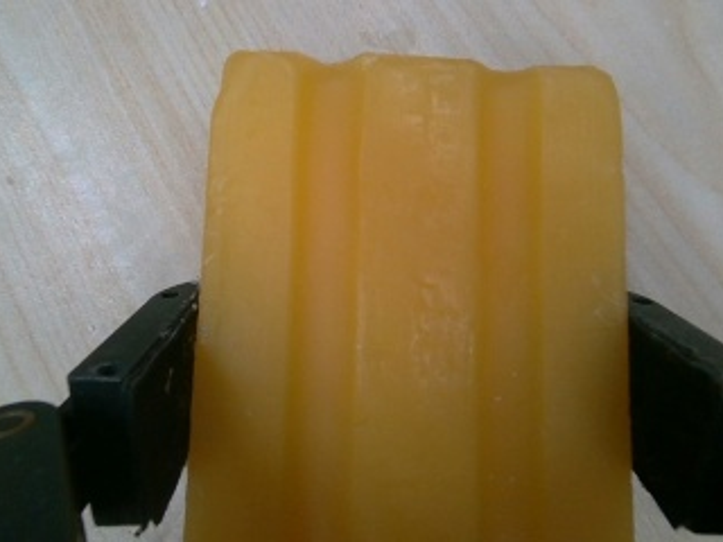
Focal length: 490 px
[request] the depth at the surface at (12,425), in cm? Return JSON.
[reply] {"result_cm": 6.0}
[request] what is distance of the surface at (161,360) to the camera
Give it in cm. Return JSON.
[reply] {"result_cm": 6.9}
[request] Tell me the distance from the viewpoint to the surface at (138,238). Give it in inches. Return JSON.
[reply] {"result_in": 4.3}
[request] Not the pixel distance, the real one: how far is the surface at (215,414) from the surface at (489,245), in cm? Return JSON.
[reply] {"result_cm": 5.0}
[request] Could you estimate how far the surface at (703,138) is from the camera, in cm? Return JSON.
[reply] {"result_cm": 11.8}
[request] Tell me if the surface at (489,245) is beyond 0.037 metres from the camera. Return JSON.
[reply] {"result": true}
